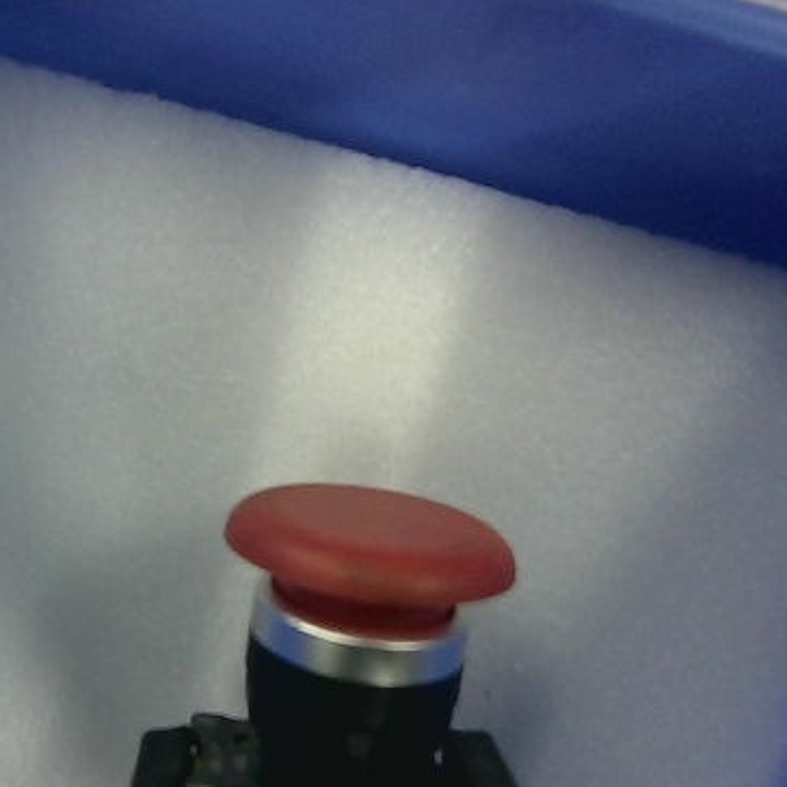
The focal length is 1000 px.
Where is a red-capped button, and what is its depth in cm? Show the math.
Location: (379, 561)
Endpoints: (228, 541), (513, 579)
Apparent size = √((513 - 228)² + (579 - 541)²) = 288 px
Actual size ≈ 3.8 cm
Depth = focal length · actual size / apparent size = 1000 · 3.8 / 288 = 13.2 cm
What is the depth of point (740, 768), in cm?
16.9
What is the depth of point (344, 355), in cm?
15.8
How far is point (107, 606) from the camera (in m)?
0.165
